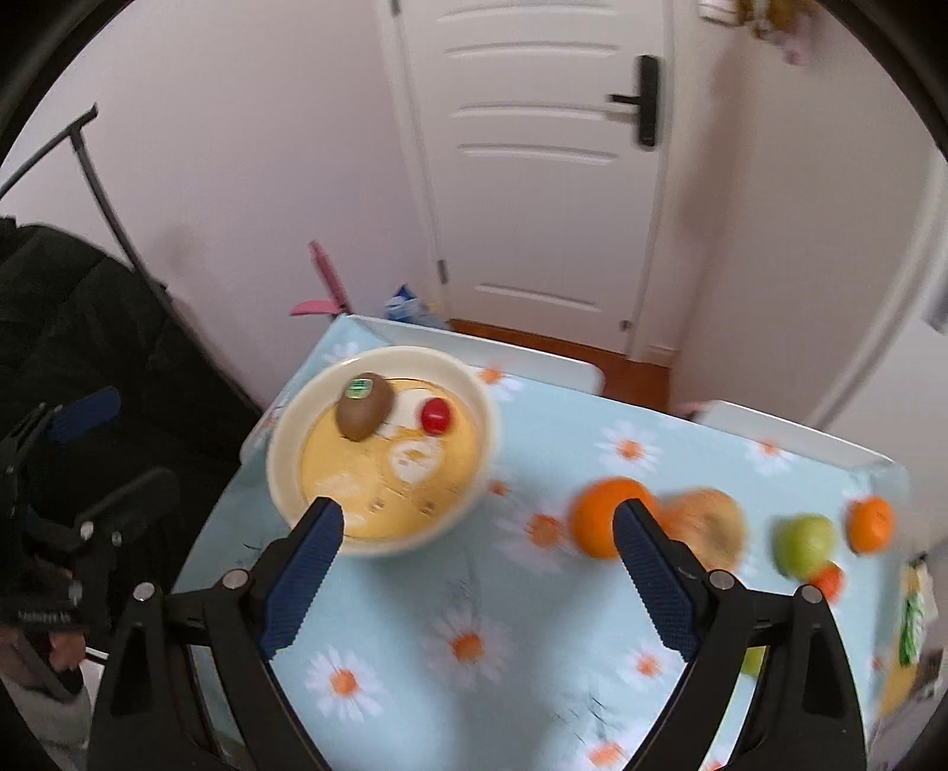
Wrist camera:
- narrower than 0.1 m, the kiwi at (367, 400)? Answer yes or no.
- Yes.
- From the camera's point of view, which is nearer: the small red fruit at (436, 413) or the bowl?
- The small red fruit.
